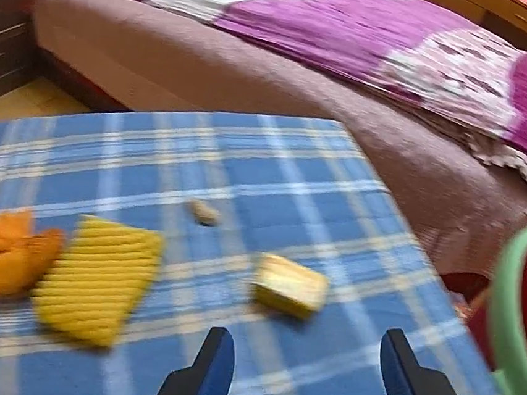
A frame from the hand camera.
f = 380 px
Question: Between the purple quilt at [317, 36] and the blue plaid tablecloth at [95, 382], how far is it? Roughly is fine. Tell me briefly.
Answer: Around 792 millimetres.

Question: Does the small yellow box fit in 30 millimetres of space side to side? (Y/N)
Answer: N

Question: Work out which of the purple quilt and the small yellow box is closer to the camera. Answer in a sentence.
Answer: The small yellow box is nearer the lens.

